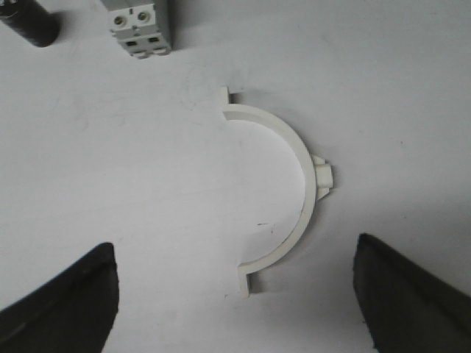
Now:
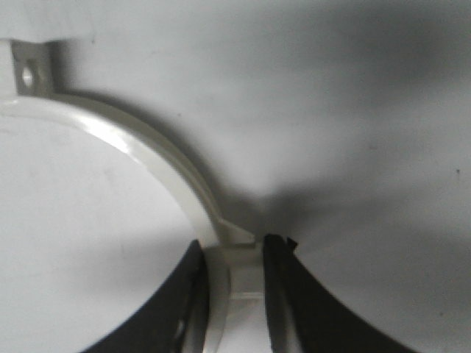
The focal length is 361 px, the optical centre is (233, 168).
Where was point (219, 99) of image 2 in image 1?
[292, 111]
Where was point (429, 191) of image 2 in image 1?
[392, 153]
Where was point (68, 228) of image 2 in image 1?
[218, 168]
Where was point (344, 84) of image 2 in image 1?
[347, 105]
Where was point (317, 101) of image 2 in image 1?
[336, 112]
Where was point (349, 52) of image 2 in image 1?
[349, 93]
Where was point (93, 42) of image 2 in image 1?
[240, 88]
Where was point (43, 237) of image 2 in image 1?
[205, 172]
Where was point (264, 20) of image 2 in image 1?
[312, 80]
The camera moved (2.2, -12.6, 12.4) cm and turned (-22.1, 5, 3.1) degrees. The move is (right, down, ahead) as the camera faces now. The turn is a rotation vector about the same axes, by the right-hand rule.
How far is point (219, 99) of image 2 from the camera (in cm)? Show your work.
In image 1: (292, 111)
Lens distortion: small
Corrected for the turn = (292, 111) rotated by (22.1, -5, -3.1) degrees = (258, -51)
Shift in y = -51 - 99 = -150 px
Pixels from centre = -51 - 168 = -219 px
Depth = (focal length * move down - pixels from centre * move ahead) / shift = (361 * (-12.6) - (-219) * 12.4) / (-150) = (-4548.6 - (-2715.6)) / (-150) = -1833 / (-150) = 12.2 cm
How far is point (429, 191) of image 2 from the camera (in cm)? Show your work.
In image 1: (392, 153)
Lens distortion: small
Corrected for the turn = (392, 153) rotated by (22.1, -5, -3.1) degrees = (364, -2)
Shift in y = -2 - 191 = -193 px
Pixels from centre = -2 - 168 = -170 px
Depth = (focal length * move down - pixels from centre * move ahead) / shift = (361 * (-12.6) - (-170) * 12.4) / (-193) = (-4548.6 - (-2108)) / (-193) = -2440.6 / (-193) = 12.6 cm
